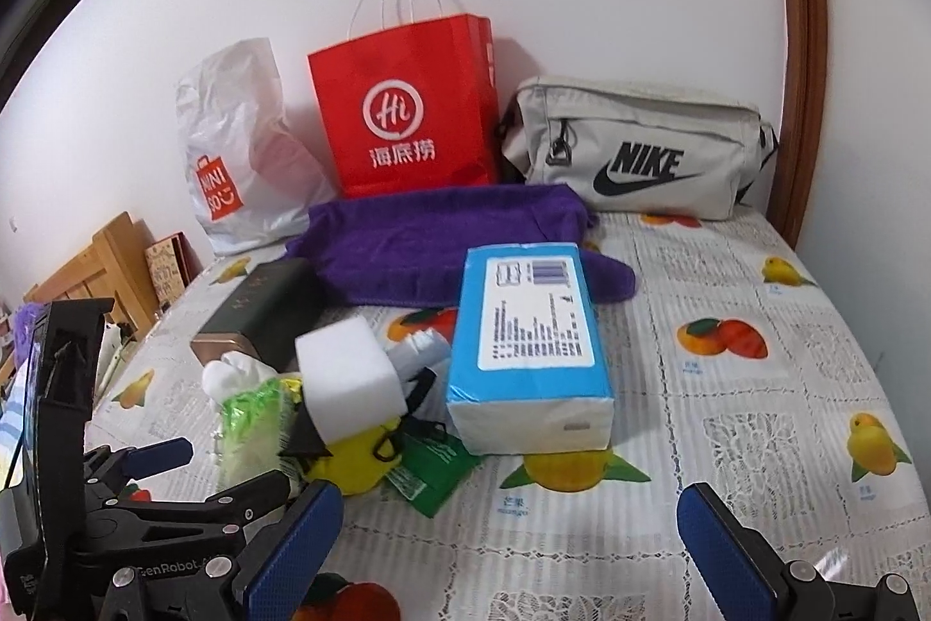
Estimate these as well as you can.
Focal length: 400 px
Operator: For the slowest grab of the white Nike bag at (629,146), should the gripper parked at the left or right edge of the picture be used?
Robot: left
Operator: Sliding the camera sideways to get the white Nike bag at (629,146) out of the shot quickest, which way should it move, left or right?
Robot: left
